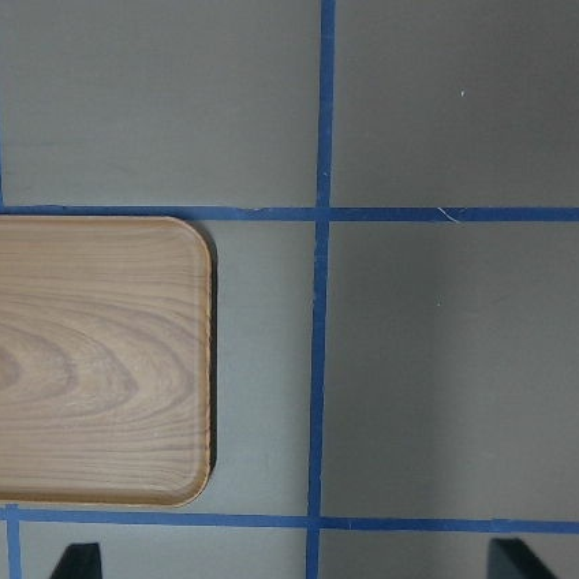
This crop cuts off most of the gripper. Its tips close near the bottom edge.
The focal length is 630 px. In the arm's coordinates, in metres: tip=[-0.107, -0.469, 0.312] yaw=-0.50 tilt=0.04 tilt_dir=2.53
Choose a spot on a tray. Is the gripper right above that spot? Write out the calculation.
Tray: pixel (6, 358)
Going straight down, the gripper lands at: (277, 359)
Error right in the image ~ -0.210 m
Error up in the image ~ 0.005 m
Image right, in the arm's axes = (cos(yaw), sin(yaw)) = (cos(-0.50), sin(-0.50)) = (0.878, -0.479)
Image up, in the arm's axes = (-sin(yaw), cos(yaw)) = (0.479, 0.878)
Move = error right * image right + error up * image up = -0.210 * (0.878, -0.479) + 0.005 * (0.479, 0.878) = (-0.182, 0.105) m
Target = tip + move = (-0.107, -0.469) + (-0.182, 0.105) = (-0.289, -0.364) m
Distance to move = sqrt((-0.182)**2 + 0.105**2) = 0.210 m
Lined up (within 0.02 m)? 0.210 >= 0.02, so no
